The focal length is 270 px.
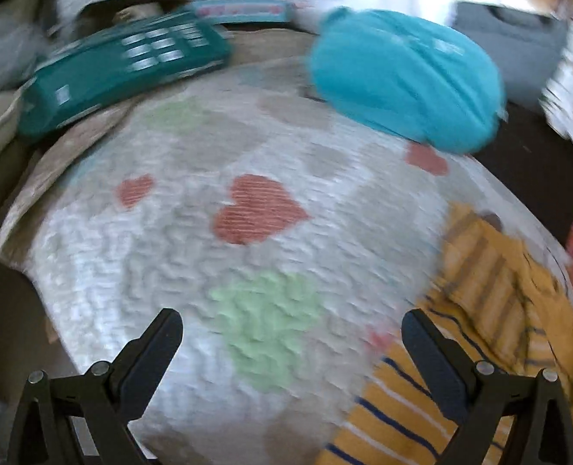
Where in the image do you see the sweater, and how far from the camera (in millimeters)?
(489, 289), 232 millimeters

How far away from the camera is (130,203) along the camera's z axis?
0.759 feet

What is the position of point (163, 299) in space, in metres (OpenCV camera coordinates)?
(-0.098, 0.053, 0.192)

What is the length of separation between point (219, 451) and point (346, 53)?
20.06 inches

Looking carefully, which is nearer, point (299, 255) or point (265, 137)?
point (299, 255)

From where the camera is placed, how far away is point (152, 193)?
0.243m

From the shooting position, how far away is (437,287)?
0.246 meters

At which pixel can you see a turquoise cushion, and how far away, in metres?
(403, 77), 0.335 metres

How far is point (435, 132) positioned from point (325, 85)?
0.200 meters

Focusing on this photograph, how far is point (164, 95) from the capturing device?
0.326 metres

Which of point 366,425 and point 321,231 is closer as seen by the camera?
point 366,425

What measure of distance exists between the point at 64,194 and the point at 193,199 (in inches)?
6.30

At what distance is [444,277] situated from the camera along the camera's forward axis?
235mm

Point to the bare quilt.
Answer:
[190, 246]

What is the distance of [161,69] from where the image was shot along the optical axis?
0.286 metres

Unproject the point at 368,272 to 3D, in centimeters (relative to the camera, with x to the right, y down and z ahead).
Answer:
(8.0, 4.0, 25.1)

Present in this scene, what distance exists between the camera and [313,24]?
458mm

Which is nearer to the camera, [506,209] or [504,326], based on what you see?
[504,326]

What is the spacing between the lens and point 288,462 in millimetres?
139

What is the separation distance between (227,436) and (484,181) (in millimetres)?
565

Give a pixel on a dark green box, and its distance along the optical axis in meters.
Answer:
(121,72), 0.256 meters
